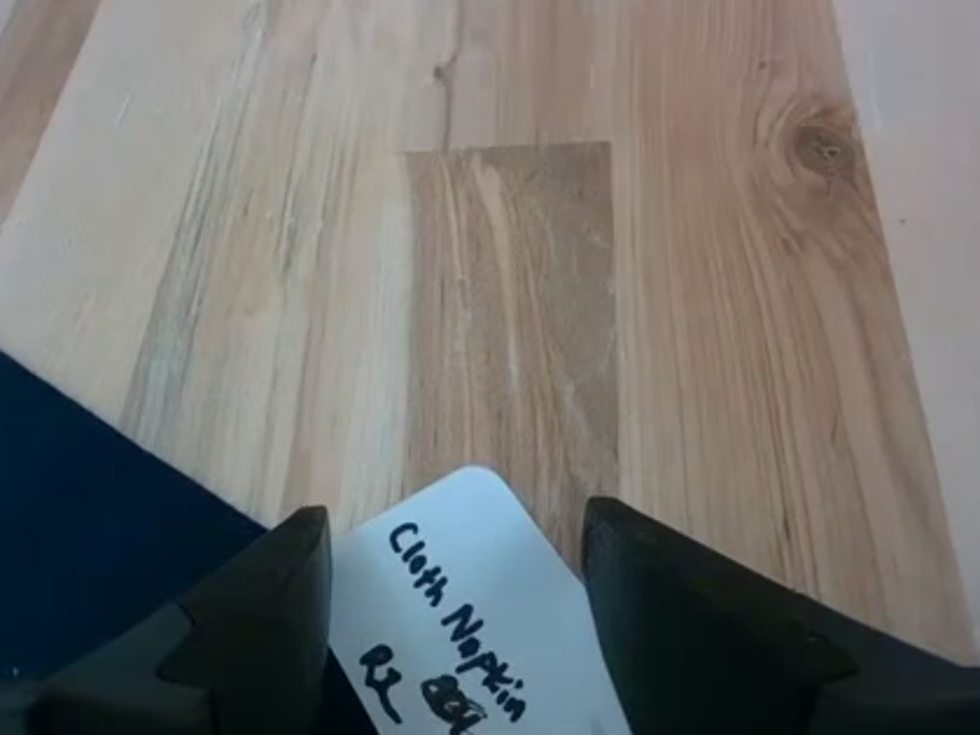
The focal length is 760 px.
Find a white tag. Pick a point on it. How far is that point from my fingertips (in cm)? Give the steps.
Where the fingertips would meet: pixel (453, 536), depth ≈ 11.0 cm
White tag: pixel (460, 614), depth ≈ 10.5 cm
Forward = object depth - fingertip depth = 10.5 - 11.0 = -0.5 cm
Right of the fingertips ≈ 0.1 cm
Down from the fingertips ≈ 1.0 cm
Straight-line distance = √(forward² + right² + down²) = √((-0.5)² + 0.1² + 1.0²) = 1.1 cm
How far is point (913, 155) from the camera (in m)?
0.134
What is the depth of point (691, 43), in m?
0.157
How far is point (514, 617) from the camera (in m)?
0.104
